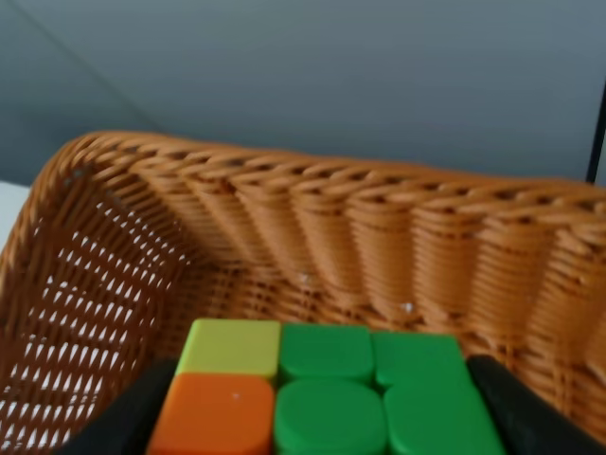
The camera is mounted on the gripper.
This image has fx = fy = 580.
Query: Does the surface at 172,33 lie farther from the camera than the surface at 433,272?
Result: Yes.
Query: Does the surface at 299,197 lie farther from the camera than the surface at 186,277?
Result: No.
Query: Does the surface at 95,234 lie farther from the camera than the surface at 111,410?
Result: Yes.
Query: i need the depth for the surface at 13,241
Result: 22.1 centimetres.
